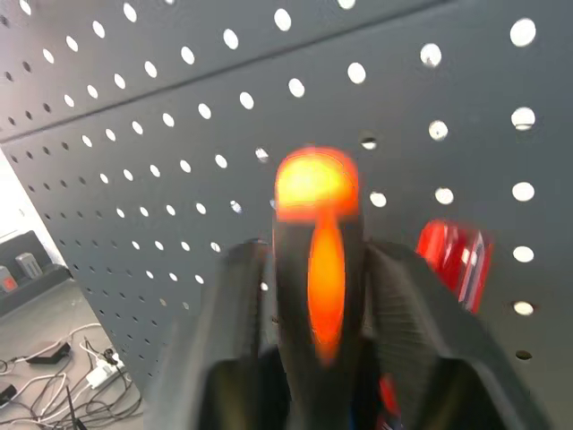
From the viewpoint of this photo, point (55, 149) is 220 mm away.
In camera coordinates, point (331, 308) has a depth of 80 mm.
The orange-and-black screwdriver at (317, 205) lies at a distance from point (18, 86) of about 225 mm.
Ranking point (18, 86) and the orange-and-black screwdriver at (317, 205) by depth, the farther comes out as point (18, 86).
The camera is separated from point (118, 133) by 190 mm.
